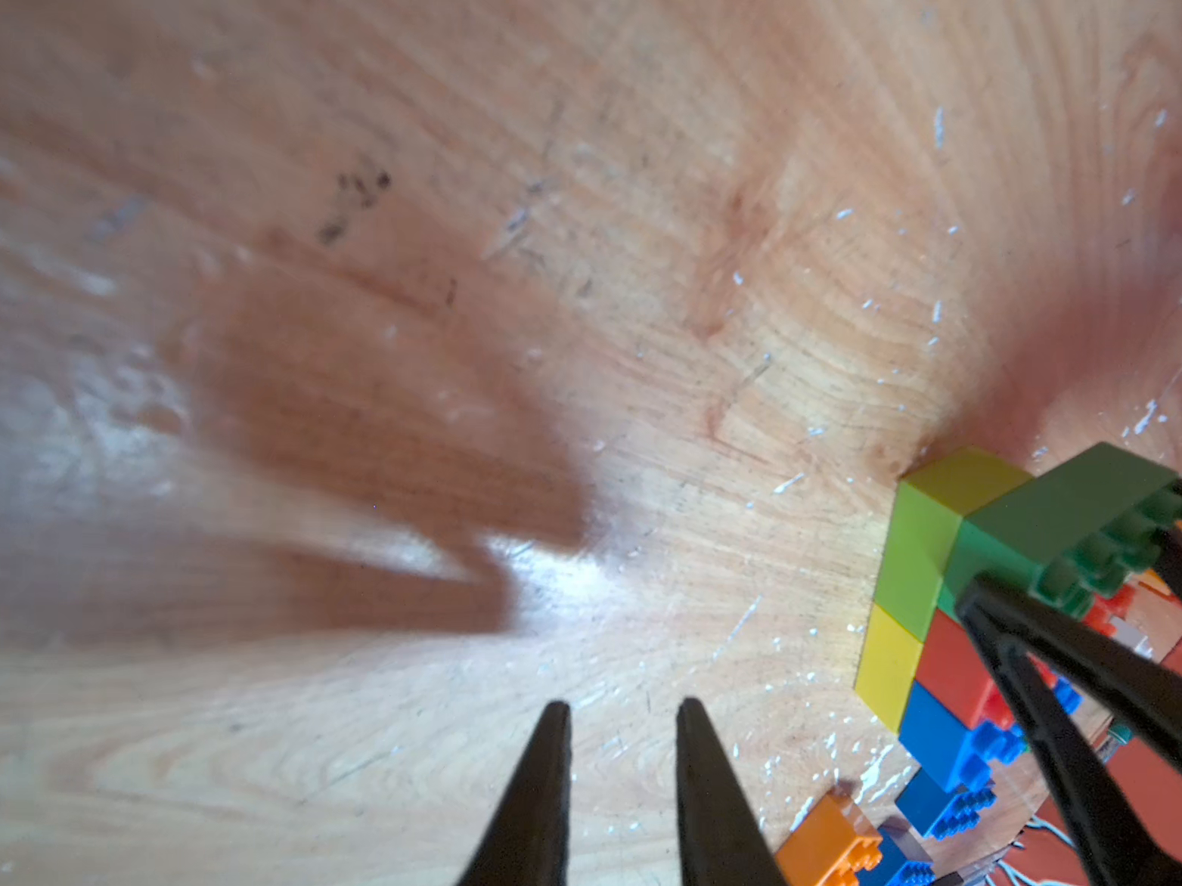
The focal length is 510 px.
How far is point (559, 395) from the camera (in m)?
0.09
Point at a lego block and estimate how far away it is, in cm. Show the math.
Position in the image: (889, 650)
Opposite edges: (860, 662), (913, 675)
Size in pixels = sqrt((913 - 860)**2 + (675 - 662)**2) = 55 px
True size ~ 1.8 cm
Depth = focal length * true size / size in pixels = 510 * 1.8 / 55 = 16.7 cm
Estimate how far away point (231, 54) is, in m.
0.05
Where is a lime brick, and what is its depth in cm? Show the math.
Position in the image: (940, 493)
Opposite edges: (882, 606), (983, 452)
Size in pixels = sqrt((983 - 882)**2 + (606 - 452)**2) = 184 px
True size ~ 5.5 cm
Depth = focal length * true size / size in pixels = 510 * 5.5 / 184 = 15.2 cm
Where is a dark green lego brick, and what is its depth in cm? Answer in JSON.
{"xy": [1061, 537], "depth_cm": 13.2}
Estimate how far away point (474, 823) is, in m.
0.13
